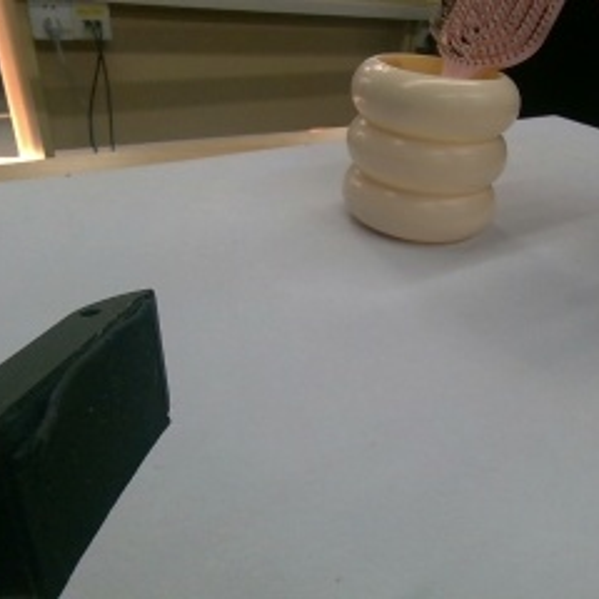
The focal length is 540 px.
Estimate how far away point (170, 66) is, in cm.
146.2
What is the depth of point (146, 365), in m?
0.09
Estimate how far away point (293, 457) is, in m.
0.19
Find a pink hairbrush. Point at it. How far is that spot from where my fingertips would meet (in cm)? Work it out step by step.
Where the fingertips would meet: pixel (423, 309), depth ≈ 11.2 cm
Pink hairbrush: pixel (492, 31), depth ≈ 31.8 cm
Ahead = object depth − fingertip depth = 31.8 − 11.2 = 20.6 cm
Right of the fingertips ≈ 6.0 cm
Down from the fingertips ≈ -16.0 cm
Distance = √(ahead² + right² + down²) = √(20.6² + 6.0² + (-16.0)²) = 26.8 cm
